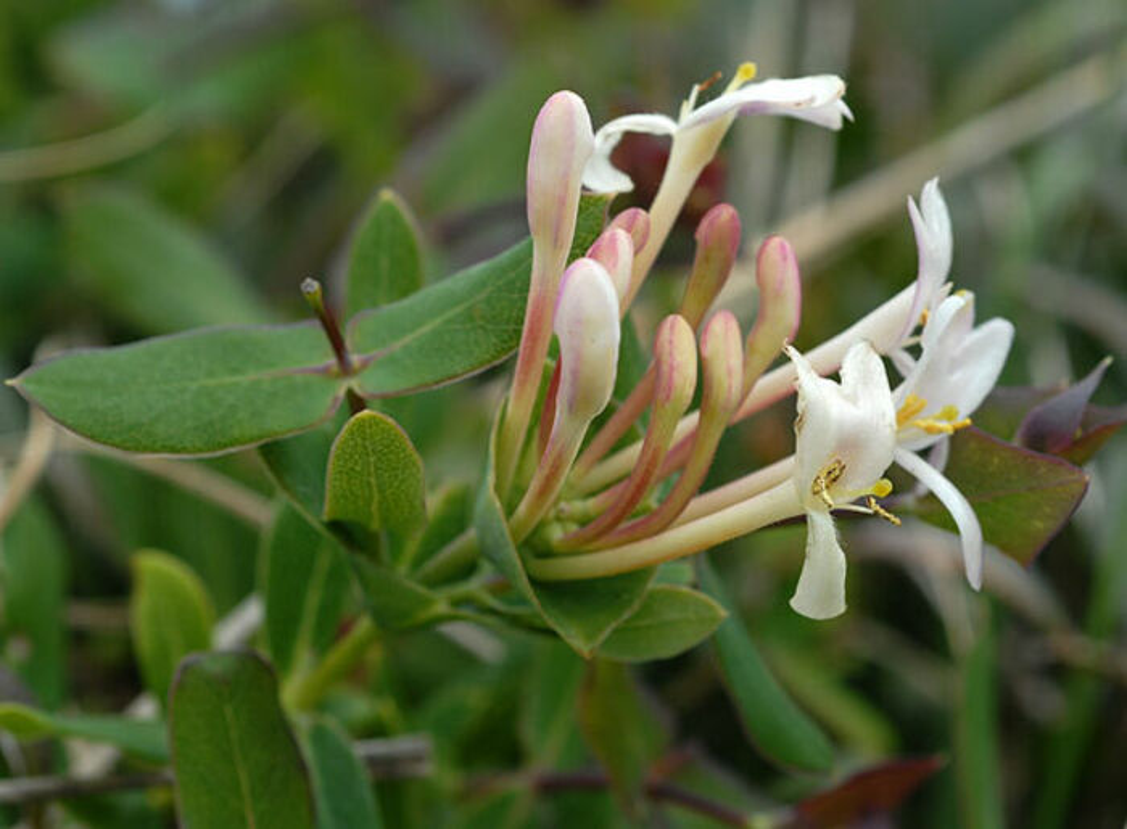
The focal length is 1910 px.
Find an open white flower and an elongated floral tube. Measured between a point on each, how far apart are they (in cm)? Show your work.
Open white flower: at (949, 404), depth ≈ 17.0 cm
Elongated floral tube: at (549, 253), depth ≈ 16.4 cm
Difference in the image plane ≈ 3.8 cm
Depth difference = 17.0 - 16.4 = 0.6 cm
Total distance = √(difference in the image plane² + depth difference²) = √(3.8² + 0.6²) = 3.8 cm
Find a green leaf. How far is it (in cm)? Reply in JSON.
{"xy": [192, 388], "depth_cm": 17.5}
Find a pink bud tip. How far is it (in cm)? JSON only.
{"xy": [586, 340], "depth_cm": 15.4}
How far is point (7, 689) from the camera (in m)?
0.196
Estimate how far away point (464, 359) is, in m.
0.175
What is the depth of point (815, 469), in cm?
15.4
